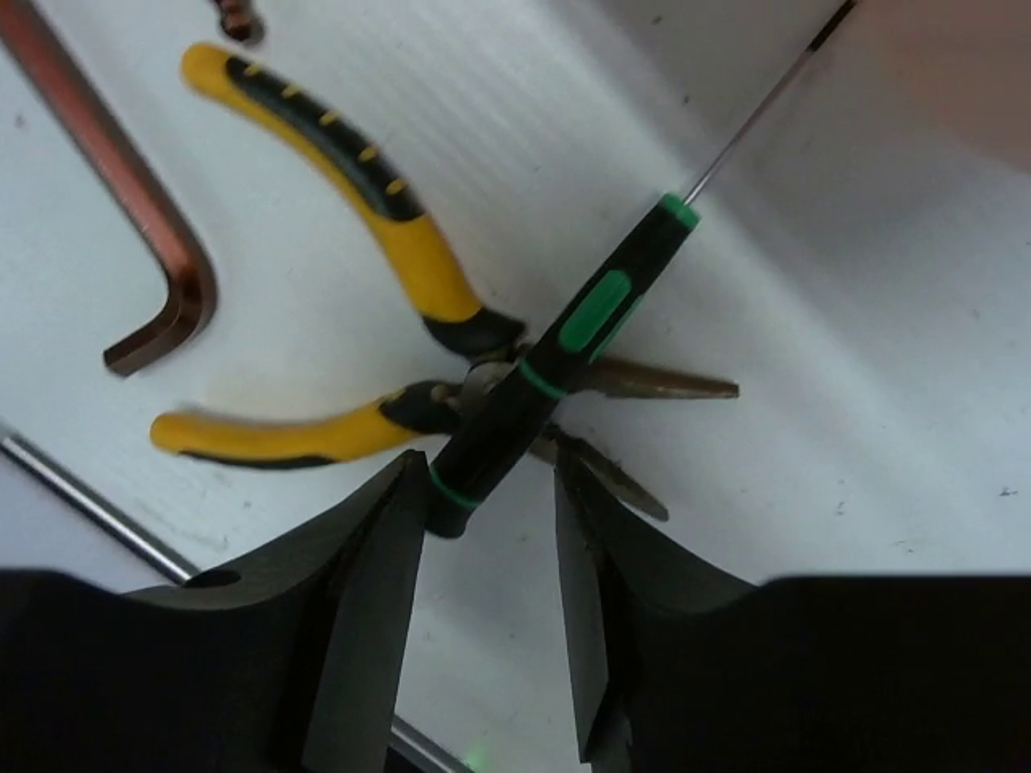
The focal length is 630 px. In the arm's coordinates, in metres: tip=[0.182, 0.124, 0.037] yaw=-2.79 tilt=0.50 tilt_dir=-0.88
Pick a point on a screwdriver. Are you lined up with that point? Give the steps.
Screwdriver: pixel (492, 442)
Spot straight below the gripper: (491, 461)
Error right in the image ≈ -0.001 m
Error up in the image ≈ 0.004 m
Image right, in the arm's axes = (cos(yaw), sin(yaw)) = (cos(-2.79), sin(-2.79)) = (-0.939, -0.344)
Image up, in the arm's axes = (-sin(yaw), cos(yaw)) = (0.344, -0.939)
Move = error right × image right + error up × image up = -0.001 × (-0.939, -0.344) + 0.004 × (0.344, -0.939) = (0.002, -0.003) m
Goal = tip + move = (0.182, 0.124) + (0.002, -0.003) = (0.184, 0.121) m
Distance to move = √(0.002² + (-0.003)²) = 0.004 m
Lined up (within 0.02 m)? 0.004 < 0.02, so yes
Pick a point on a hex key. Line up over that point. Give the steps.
Hex key: pixel (26, 33)
Spot straight below the gripper: (491, 461)
Error right in the image ≈ -0.118 m
Error up in the image ≈ 0.093 m
Image right, in the arm's axes = (cos(yaw), sin(yaw)) = (cos(-2.79), sin(-2.79)) = (-0.939, -0.344)
Image up, in the arm's axes = (-sin(yaw), cos(yaw)) = (0.344, -0.939)
Move = error right × image right + error up × image up = -0.118 × (-0.939, -0.344) + 0.093 × (0.344, -0.939) = (0.143, -0.047) m
Goal = tip + move = (0.182, 0.124) + (0.143, -0.047) = (0.325, 0.077) m
Distance to move = √(0.143² + (-0.047)²) = 0.151 m
Lined up to begin with (within 0.02 m)? 0.151 ≥ 0.02, so no
